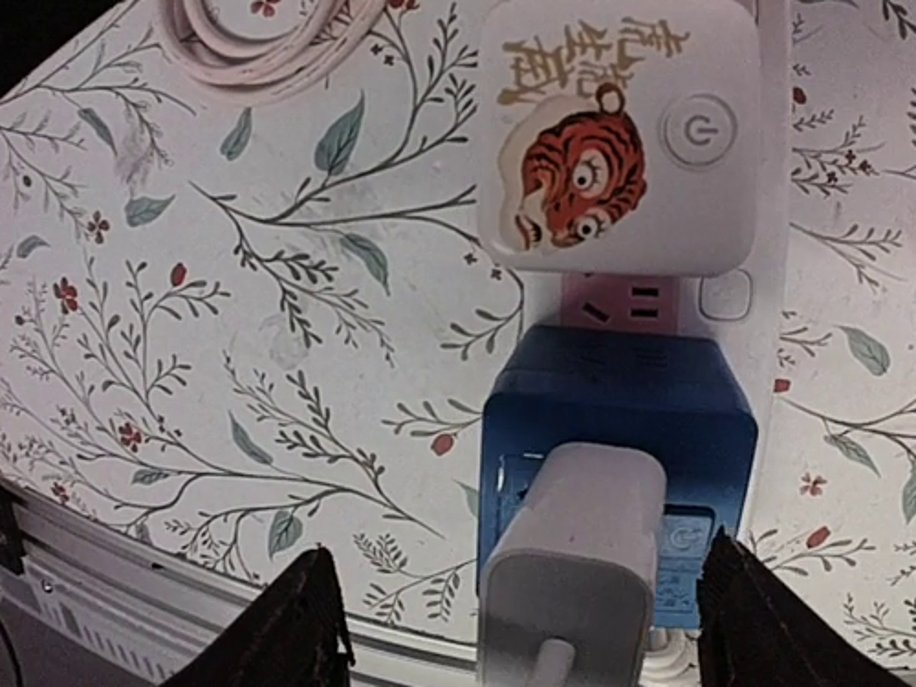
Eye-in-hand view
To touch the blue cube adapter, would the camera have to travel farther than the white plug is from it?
yes
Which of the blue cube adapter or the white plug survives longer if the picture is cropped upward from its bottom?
the blue cube adapter
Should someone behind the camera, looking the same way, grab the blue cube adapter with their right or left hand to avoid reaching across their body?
right
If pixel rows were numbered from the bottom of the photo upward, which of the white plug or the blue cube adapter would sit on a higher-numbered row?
the blue cube adapter
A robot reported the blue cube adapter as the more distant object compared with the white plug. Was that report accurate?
yes
